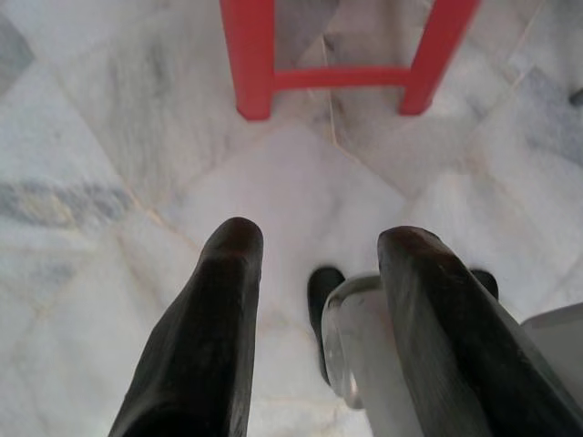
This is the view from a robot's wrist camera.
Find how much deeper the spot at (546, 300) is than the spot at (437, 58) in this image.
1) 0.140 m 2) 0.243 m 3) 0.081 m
1) 0.140 m
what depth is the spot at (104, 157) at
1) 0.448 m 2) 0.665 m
2) 0.665 m
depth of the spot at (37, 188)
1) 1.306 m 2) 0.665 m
2) 0.665 m
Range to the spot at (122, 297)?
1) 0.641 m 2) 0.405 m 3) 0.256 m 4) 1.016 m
1) 0.641 m
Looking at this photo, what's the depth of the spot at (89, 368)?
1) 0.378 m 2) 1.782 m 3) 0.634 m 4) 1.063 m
3) 0.634 m
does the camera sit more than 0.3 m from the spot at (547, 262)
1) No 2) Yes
2) Yes
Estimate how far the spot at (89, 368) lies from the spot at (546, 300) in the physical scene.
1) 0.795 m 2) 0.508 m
1) 0.795 m
